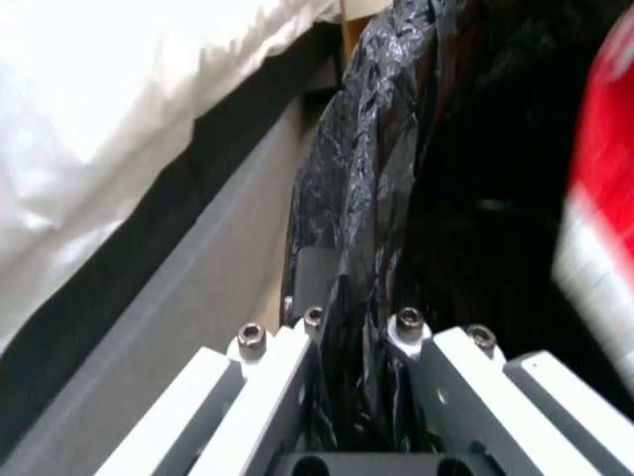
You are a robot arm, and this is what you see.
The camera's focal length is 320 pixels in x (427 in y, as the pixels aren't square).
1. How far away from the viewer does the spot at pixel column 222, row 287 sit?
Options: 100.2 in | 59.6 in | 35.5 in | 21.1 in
21.1 in
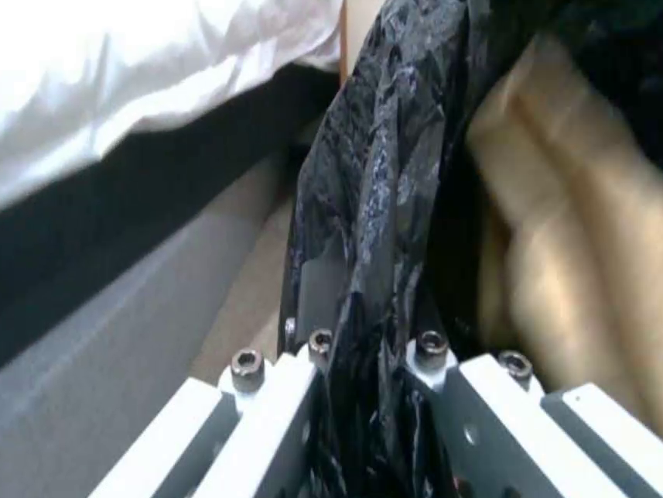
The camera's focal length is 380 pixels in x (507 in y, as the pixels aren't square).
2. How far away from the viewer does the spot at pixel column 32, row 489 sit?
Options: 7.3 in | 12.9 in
12.9 in
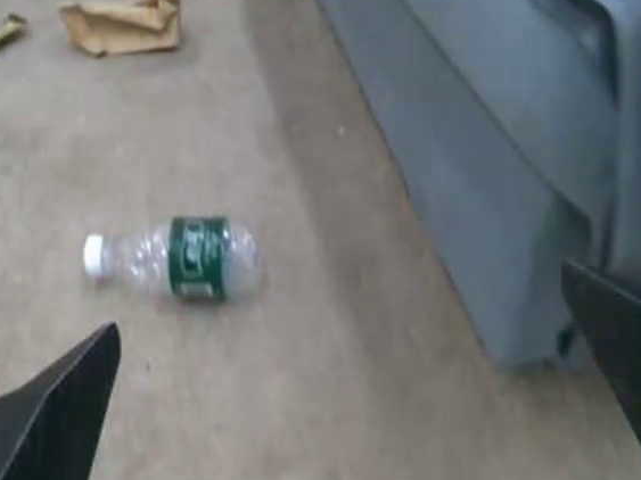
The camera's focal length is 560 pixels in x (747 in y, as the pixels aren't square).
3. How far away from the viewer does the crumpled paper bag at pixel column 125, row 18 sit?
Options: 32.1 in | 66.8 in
32.1 in
